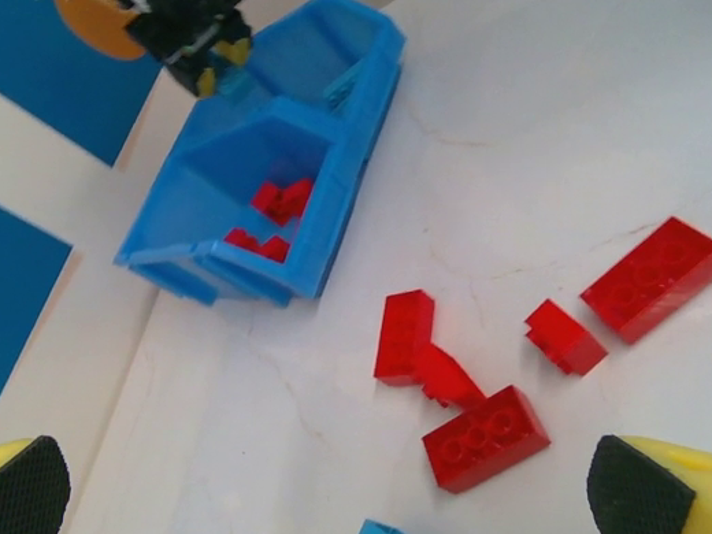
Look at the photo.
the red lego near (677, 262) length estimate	2.5 inches
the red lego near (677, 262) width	1.4 inches
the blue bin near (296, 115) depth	19.1 inches
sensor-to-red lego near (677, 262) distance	10.7 inches
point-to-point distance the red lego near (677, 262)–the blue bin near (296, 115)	12.7 inches
